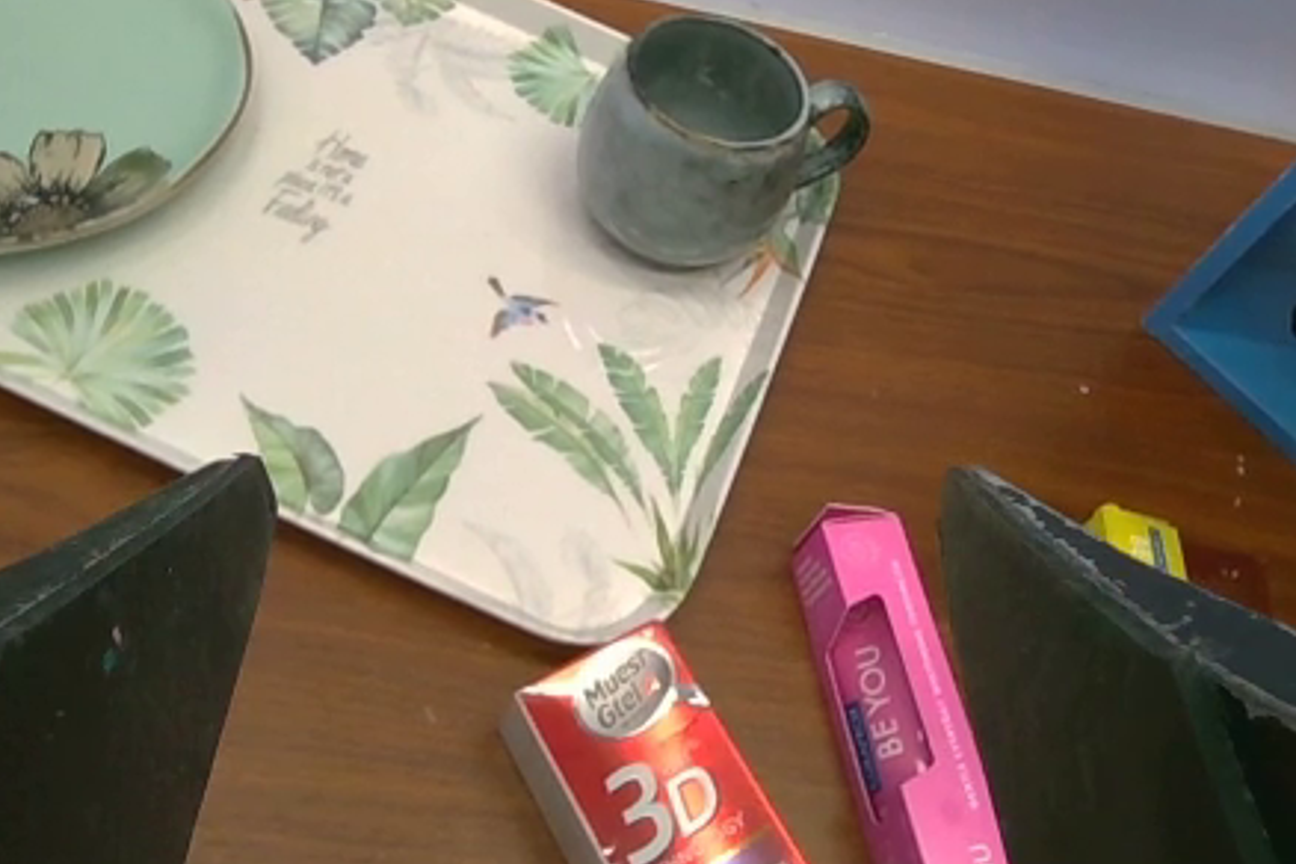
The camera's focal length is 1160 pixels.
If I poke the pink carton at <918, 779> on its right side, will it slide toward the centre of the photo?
Yes.
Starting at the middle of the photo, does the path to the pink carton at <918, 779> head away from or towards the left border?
Away from.
